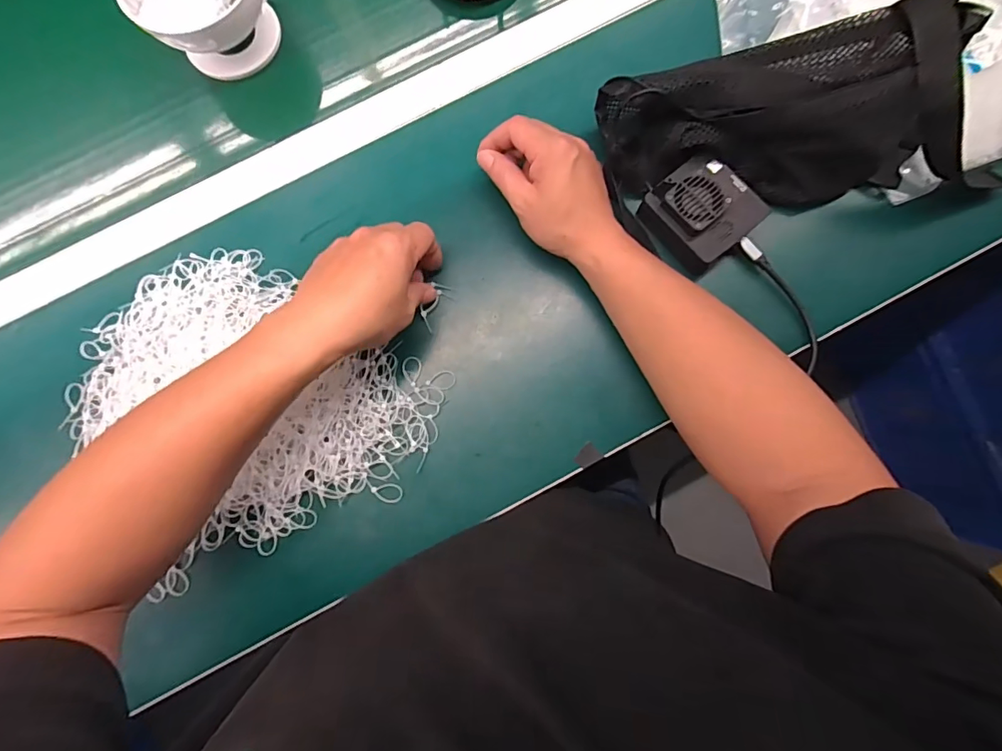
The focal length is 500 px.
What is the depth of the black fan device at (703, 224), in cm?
40.6
